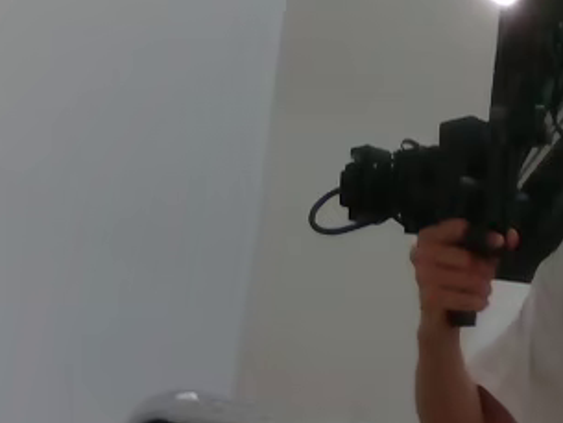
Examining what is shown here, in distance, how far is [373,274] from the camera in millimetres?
1861

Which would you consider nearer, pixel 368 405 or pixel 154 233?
pixel 154 233

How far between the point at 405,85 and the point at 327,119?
0.485 feet

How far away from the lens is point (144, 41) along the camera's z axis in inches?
35.96

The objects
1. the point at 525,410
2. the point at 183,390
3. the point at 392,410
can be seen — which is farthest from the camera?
the point at 392,410

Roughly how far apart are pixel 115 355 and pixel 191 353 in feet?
0.185

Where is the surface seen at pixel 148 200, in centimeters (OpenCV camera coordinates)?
(-10.3, -0.9, 87.2)

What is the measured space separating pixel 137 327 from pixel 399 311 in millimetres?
1045

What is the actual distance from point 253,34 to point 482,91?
1.101m

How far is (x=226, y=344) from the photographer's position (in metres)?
0.847

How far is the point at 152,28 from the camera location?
0.918 meters

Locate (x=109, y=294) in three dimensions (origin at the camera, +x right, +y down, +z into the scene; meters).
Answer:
(-0.130, 0.063, 0.845)

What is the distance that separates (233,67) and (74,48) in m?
0.127

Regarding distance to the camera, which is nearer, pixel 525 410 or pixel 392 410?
pixel 525 410

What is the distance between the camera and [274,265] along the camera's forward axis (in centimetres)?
186.8

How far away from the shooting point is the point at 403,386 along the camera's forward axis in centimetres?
179.2

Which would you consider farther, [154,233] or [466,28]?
[466,28]

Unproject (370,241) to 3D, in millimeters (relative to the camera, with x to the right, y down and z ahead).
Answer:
(148, 50, 1883)

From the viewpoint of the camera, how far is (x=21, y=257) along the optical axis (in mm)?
844

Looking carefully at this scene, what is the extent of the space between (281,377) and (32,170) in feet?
3.271

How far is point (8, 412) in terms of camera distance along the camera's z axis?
2.654ft

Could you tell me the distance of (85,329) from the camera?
0.835 m

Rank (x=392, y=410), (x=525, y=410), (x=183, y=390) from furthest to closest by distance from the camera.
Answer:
(x=392, y=410) > (x=525, y=410) > (x=183, y=390)
